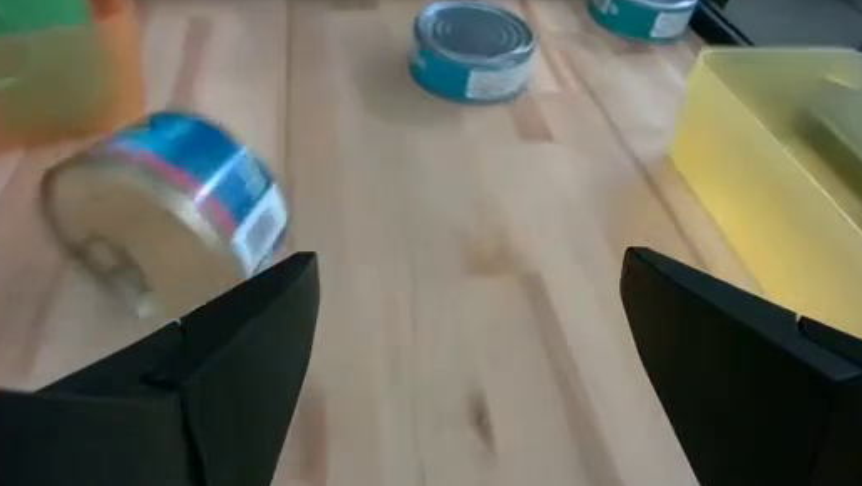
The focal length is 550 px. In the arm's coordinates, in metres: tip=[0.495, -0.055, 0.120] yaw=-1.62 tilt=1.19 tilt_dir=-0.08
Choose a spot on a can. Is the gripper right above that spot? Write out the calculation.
Can: pixel (168, 208)
Where the gripper would land: below the image
Error right in the image ≈ -0.096 m
Error up in the image ≈ 0.061 m
Image right, in the arm's axes = (cos(yaw), sin(yaw)) = (cos(-1.62), sin(-1.62)) = (-0.049, -0.999)
Image up, in the arm's axes = (-sin(yaw), cos(yaw)) = (0.999, -0.049)
Move = error right · image right + error up · image up = -0.096 · (-0.049, -0.999) + 0.061 · (0.999, -0.049) = (0.066, 0.093) m
Goal = tip + move = (0.495, -0.055) + (0.066, 0.093) = (0.561, 0.038) m
Length of the move = √(0.066² + 0.093²) = 0.114 m
Lined up (within 0.02 m)? 0.114 ≥ 0.02, so no
